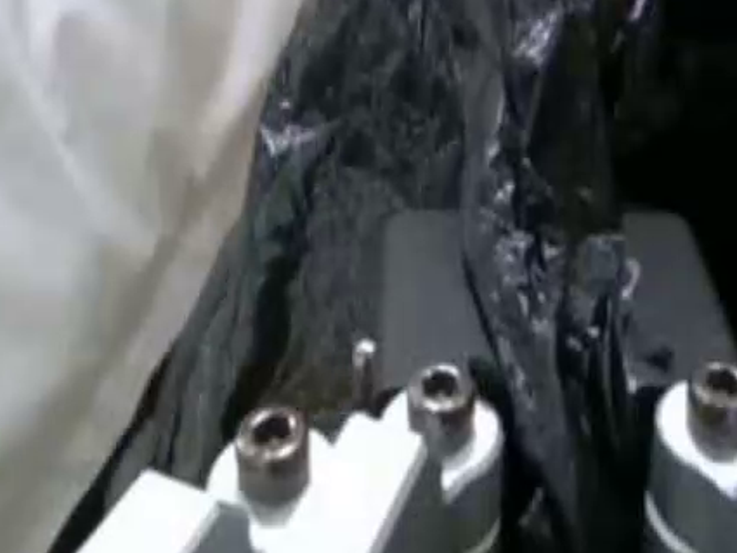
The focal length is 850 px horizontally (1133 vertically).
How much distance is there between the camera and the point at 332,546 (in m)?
0.08

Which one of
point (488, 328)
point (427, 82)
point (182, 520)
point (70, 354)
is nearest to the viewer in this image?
point (182, 520)

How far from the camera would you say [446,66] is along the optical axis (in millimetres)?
132

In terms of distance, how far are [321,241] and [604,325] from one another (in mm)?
53

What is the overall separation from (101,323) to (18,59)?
84 millimetres

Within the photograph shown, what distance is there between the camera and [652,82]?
0.443 ft

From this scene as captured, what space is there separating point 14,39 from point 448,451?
28.0cm

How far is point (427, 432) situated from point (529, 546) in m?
0.02

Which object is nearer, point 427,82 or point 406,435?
point 406,435

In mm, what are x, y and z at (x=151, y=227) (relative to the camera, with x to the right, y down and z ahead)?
(-94, -17, 380)

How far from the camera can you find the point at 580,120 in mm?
116

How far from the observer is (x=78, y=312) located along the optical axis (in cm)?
34.3

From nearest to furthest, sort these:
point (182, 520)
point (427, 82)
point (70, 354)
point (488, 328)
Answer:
point (182, 520) → point (488, 328) → point (427, 82) → point (70, 354)

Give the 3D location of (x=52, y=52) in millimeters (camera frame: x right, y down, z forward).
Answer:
(-121, -66, 336)

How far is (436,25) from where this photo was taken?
5.34 inches

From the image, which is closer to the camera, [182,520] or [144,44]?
[182,520]

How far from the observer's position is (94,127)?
1.155 ft

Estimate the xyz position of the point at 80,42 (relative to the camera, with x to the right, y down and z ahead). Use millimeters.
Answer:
(-115, -71, 348)

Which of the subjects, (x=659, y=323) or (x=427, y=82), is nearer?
(x=659, y=323)

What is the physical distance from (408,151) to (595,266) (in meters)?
0.04

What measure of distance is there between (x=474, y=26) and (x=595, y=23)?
0.060 ft

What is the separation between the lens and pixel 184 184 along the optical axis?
402 millimetres

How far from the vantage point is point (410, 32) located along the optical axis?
0.455ft
